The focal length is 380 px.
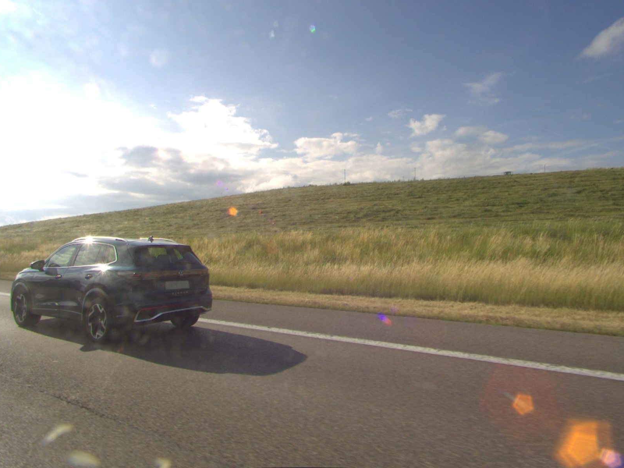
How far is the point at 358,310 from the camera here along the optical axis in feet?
30.9

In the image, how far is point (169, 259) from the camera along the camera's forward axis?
6550mm

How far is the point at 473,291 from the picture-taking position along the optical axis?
11.1 m

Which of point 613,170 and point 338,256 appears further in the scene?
point 613,170

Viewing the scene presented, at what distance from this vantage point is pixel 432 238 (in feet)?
83.2

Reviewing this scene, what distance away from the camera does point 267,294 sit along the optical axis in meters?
13.0

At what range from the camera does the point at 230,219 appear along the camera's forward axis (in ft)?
174

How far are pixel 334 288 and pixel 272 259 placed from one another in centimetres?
891

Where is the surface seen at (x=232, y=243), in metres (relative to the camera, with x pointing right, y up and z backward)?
(-6.70, -0.75, -31.95)

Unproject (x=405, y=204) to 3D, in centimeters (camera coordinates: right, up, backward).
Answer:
(1156, 357, -4798)

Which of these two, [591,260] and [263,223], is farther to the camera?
[263,223]

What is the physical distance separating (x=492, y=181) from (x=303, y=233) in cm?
4167

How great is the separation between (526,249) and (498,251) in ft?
5.45

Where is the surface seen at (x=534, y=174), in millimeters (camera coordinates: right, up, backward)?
(38333, 9859, -67201)

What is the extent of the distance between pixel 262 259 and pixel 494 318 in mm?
15108

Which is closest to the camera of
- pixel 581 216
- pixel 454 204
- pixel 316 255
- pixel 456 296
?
pixel 456 296

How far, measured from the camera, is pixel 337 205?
5547 centimetres

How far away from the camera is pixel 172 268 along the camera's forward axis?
225 inches

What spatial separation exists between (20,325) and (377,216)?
35796mm

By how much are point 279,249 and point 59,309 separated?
20.9 m

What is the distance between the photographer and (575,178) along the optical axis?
176ft

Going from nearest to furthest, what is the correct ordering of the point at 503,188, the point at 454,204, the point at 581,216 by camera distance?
the point at 581,216, the point at 454,204, the point at 503,188

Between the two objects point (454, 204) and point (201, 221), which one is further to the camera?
point (201, 221)
